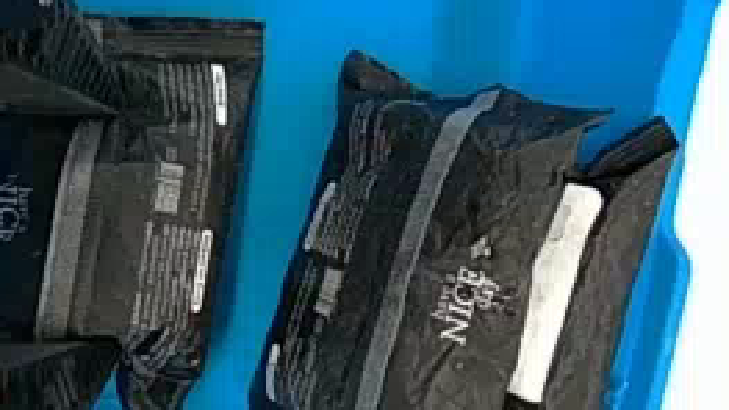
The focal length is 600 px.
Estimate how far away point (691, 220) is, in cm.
25.8
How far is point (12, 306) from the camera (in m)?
0.173
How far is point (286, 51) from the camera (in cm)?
21.2
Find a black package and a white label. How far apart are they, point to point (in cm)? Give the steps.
Black package: pixel (447, 331), depth ≈ 16.4 cm
White label: pixel (580, 206), depth ≈ 16.8 cm
Difference across the image ≈ 5.1 cm
Depth difference = 16.8 − 16.4 = 0.4 cm
Straight-line distance = √(difference across the image² + depth difference²) = √(5.1² + 0.4²) = 5.1 cm
